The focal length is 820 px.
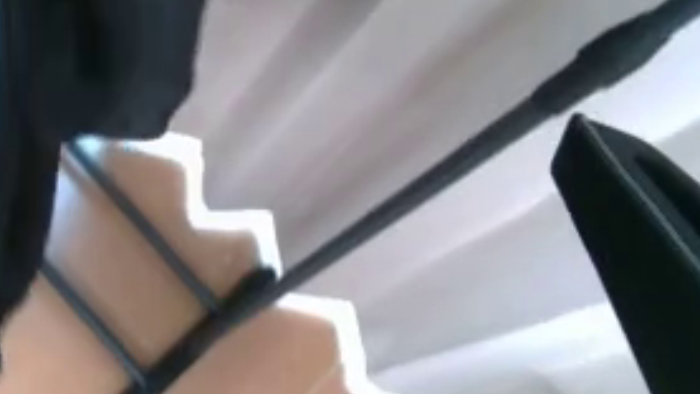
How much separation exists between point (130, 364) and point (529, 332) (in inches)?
20.87

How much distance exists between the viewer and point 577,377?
109.1 centimetres

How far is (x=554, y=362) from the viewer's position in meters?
1.09

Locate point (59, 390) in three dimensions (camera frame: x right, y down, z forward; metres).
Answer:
(-0.393, 0.263, 1.072)

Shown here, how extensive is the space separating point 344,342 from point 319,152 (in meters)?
0.35

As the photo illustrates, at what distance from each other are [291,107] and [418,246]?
268 millimetres

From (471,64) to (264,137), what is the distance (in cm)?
30.8

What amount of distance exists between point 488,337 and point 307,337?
1.087 ft

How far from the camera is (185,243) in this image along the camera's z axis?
50.01 inches

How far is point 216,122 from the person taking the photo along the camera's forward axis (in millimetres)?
1229

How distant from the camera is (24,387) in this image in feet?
3.44

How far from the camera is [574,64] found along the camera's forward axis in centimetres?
58.9

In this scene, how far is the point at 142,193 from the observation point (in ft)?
4.15

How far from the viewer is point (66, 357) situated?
1.09 m

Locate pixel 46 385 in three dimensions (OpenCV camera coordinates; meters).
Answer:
(-0.409, 0.256, 1.066)

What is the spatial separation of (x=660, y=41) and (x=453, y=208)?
52.9 cm

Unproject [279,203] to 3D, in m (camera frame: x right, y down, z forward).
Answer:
(-0.113, 0.009, 1.277)

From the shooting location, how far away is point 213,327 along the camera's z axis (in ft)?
3.93
